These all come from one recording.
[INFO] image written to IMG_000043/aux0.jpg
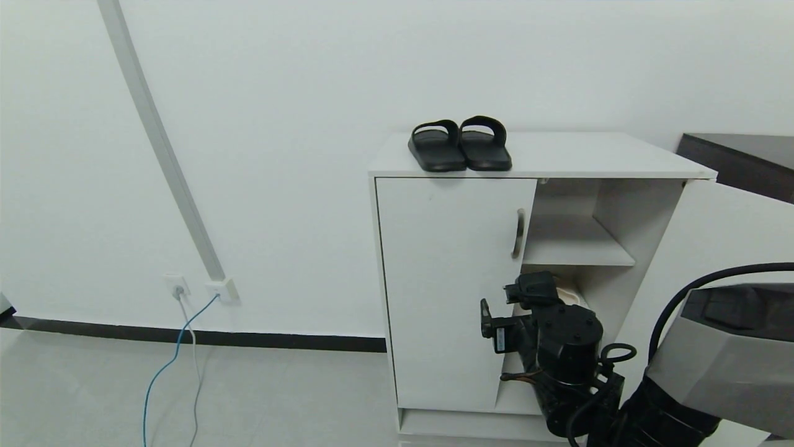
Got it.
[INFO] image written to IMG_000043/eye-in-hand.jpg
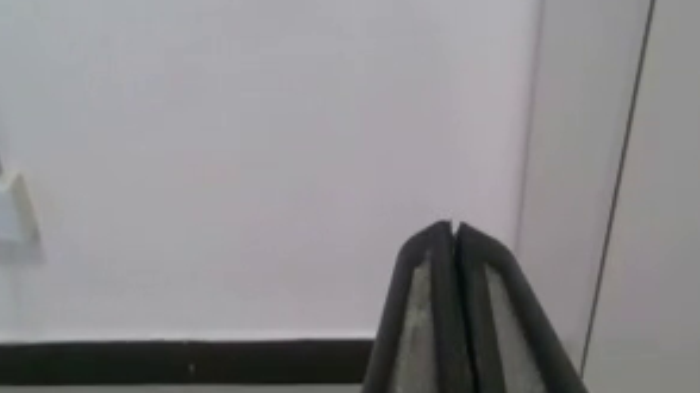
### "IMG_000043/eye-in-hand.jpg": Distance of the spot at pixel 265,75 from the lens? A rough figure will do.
72 centimeters

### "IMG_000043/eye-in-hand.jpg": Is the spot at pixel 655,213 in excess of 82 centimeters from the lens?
no

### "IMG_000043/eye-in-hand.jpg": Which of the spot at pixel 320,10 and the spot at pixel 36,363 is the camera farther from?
the spot at pixel 36,363

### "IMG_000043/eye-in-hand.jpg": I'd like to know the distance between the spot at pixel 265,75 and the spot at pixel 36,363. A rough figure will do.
43 centimeters

